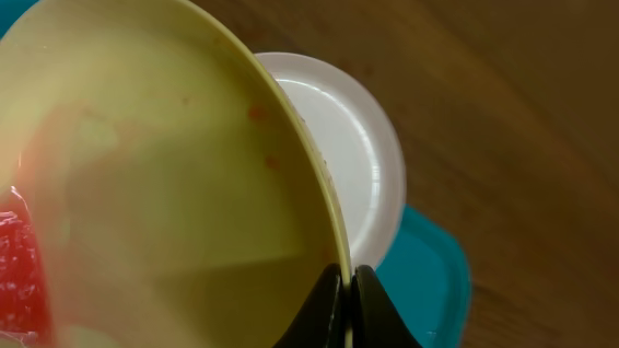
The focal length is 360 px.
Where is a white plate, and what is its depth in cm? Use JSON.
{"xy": [339, 109], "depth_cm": 28.4}
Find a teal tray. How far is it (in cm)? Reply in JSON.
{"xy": [423, 270], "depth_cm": 32.5}
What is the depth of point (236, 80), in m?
0.104
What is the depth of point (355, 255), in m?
0.275
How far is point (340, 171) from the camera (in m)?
0.290
